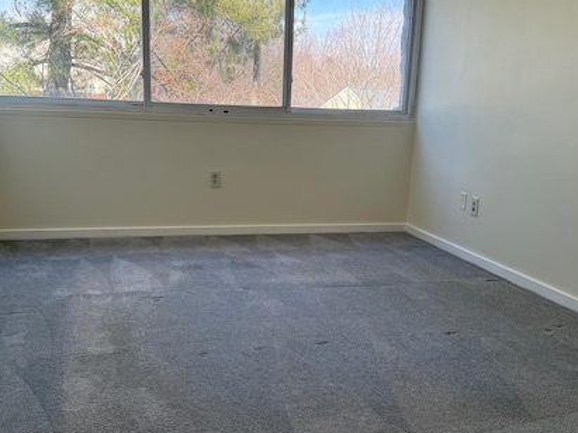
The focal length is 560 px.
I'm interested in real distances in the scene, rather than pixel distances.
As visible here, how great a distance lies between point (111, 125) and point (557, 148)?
2737mm

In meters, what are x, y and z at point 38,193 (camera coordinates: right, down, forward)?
(-1.67, -0.15, 3.75)

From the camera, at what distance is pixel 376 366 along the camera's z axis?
212 centimetres

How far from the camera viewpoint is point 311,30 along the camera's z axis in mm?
4043

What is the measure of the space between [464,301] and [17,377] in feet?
6.81

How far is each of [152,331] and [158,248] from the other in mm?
1374

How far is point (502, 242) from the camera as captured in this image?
3353mm

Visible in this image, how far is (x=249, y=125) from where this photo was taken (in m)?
4.02

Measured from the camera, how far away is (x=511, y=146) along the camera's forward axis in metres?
3.27

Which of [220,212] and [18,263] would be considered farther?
[220,212]

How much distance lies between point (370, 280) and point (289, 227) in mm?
1199

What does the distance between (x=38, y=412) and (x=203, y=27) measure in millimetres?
2834

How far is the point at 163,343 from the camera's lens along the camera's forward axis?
2250 millimetres

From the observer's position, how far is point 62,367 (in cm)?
203

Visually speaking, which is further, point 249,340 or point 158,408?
point 249,340

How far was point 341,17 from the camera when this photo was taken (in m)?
4.09

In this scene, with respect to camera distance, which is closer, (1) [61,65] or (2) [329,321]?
(2) [329,321]

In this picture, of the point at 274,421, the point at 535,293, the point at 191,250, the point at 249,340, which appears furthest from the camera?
the point at 191,250

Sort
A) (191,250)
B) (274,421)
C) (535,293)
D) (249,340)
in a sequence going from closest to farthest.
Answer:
1. (274,421)
2. (249,340)
3. (535,293)
4. (191,250)

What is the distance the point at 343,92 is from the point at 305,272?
1592 mm

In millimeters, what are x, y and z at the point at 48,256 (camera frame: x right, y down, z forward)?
(-1455, 244, 3396)

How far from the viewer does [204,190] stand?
402cm

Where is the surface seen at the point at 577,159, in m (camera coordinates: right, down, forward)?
(1.44, -0.28, 2.79)
